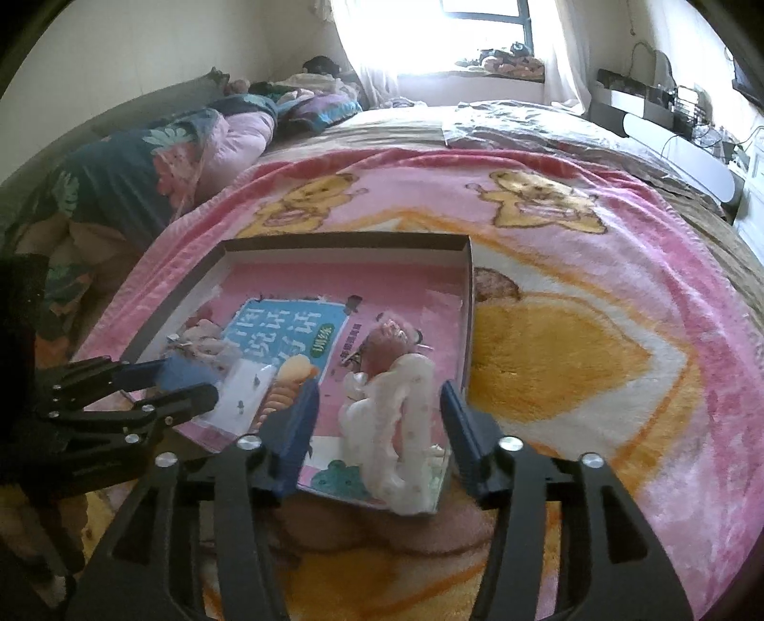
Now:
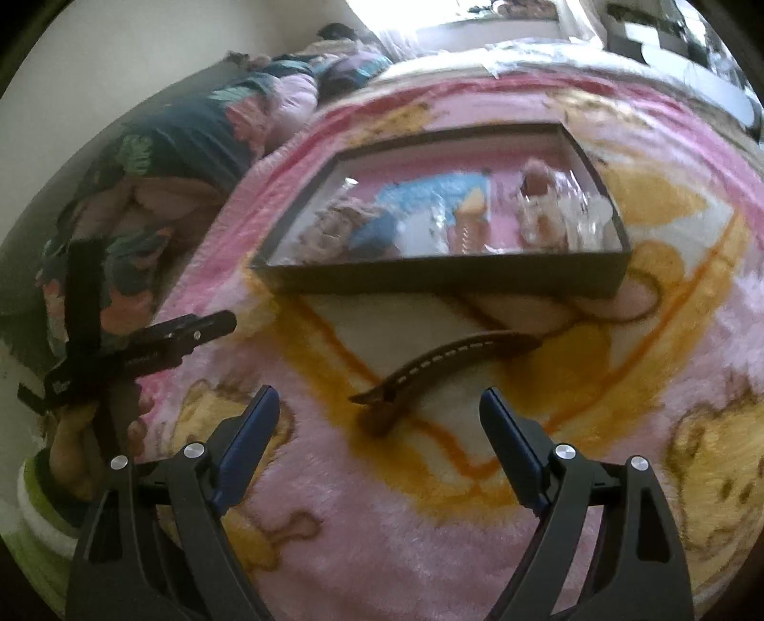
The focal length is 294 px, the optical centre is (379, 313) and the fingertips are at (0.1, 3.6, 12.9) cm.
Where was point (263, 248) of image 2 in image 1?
[134, 346]
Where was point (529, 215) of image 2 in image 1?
[348, 405]
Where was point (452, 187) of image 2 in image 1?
[304, 324]
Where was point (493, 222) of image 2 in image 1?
[323, 389]
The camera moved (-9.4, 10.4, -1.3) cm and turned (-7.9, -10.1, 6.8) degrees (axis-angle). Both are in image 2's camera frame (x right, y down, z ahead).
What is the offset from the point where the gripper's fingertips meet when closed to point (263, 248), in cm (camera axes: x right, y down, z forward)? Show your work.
In image 1: (134, 346)
Lens distortion: too large to triangulate
Depth by eye ≈ 26.8 cm
Right of the camera ≈ -11.4 cm
Down from the camera ≈ -6.4 cm
Offset = (right, down, depth) - fingertips = (-11.4, -6.4, 26.8) - (0.1, 3.6, 12.9) = (-11.5, -10.0, 13.9) cm
Between the fingers? no
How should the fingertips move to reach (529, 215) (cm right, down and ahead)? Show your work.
In image 1: (348, 405)
Lens distortion: too large to triangulate
Depth by eye ≈ 18.6 cm
Right of the camera ≈ 11.0 cm
Down from the camera ≈ -7.2 cm
Offset = (right, down, depth) - fingertips = (11.0, -7.2, 18.6) - (0.1, 3.6, 12.9) = (10.9, -10.8, 5.7) cm
Between the fingers? no
